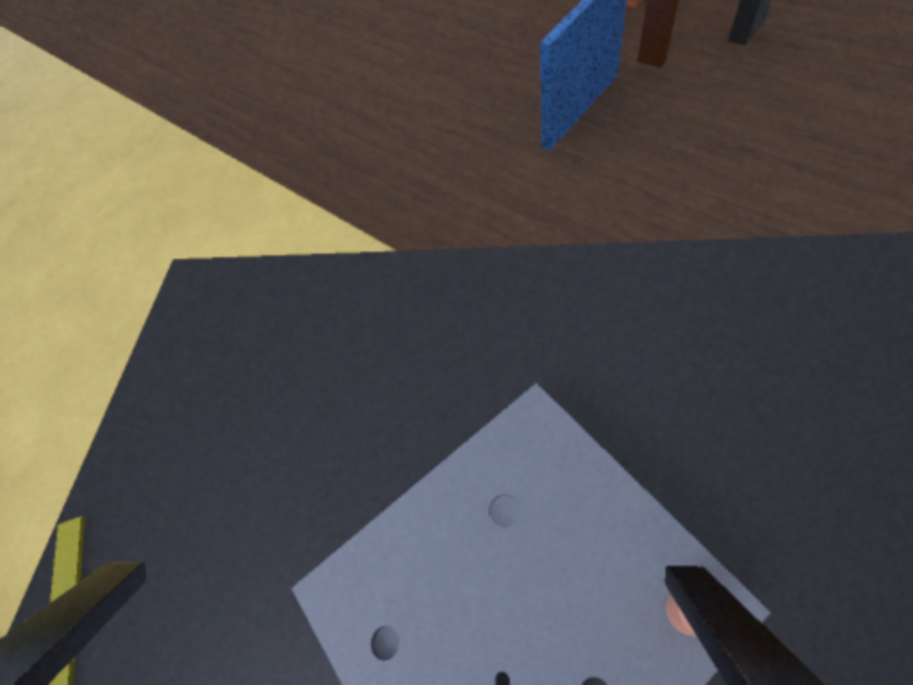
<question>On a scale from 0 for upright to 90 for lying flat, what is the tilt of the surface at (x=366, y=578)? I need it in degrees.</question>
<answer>90</answer>
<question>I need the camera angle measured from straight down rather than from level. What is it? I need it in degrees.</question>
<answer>30</answer>
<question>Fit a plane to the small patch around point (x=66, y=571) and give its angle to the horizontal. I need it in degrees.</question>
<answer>1</answer>
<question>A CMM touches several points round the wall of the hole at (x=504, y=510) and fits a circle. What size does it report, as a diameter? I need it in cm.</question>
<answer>1.7</answer>
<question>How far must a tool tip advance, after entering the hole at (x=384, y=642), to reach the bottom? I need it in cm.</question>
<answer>0.7</answer>
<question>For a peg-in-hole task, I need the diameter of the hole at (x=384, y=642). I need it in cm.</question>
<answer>1.5</answer>
